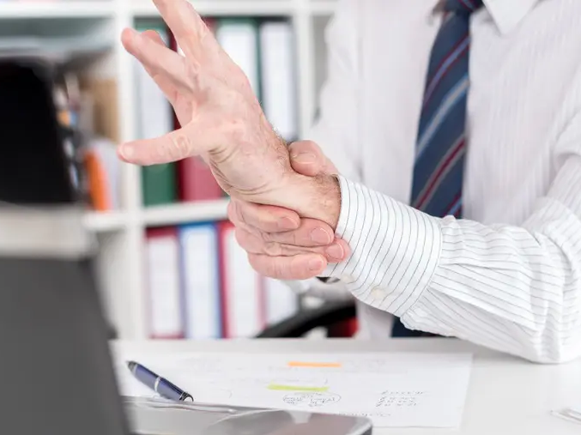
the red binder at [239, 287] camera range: 224.8 centimetres.
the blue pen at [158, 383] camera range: 108.8 centimetres.
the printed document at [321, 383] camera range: 108.8 centimetres.
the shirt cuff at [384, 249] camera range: 114.4 centimetres.
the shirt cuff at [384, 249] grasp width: 10.4 centimetres.
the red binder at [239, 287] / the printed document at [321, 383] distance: 116.6 centimetres.
